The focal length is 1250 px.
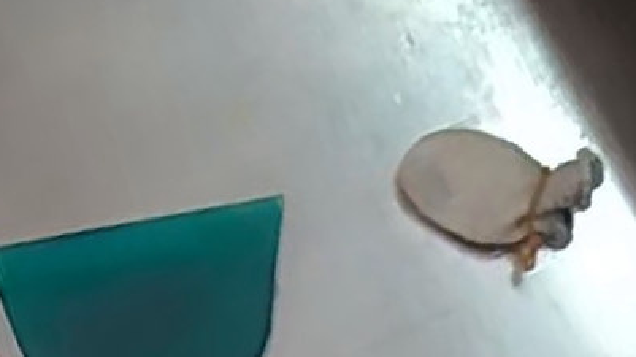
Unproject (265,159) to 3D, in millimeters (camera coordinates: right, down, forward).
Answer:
(-16, -6, 375)

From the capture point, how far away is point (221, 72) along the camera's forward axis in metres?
0.39

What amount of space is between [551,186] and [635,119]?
48 mm

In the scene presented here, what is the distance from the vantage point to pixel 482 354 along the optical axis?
35.9 centimetres

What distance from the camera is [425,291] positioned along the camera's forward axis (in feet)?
1.19

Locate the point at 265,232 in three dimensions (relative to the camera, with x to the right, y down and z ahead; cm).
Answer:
(-1.5, 1.6, 36.4)

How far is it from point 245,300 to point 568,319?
94 mm

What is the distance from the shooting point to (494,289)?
365 millimetres

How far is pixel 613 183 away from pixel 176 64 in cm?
13.7

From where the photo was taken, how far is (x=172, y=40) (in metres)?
0.39

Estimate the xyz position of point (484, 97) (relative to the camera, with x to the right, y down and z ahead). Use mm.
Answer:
(51, -25, 383)

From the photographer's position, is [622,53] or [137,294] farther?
[622,53]

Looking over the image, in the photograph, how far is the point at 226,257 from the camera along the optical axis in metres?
0.36

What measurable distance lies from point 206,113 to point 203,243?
4.2 centimetres

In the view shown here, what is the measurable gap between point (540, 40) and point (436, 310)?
0.09 m

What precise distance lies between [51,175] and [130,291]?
47mm

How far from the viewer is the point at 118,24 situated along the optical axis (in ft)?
1.29

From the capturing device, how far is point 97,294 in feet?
1.16

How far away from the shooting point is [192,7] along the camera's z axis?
39.5 centimetres

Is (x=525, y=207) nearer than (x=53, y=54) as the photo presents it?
Yes
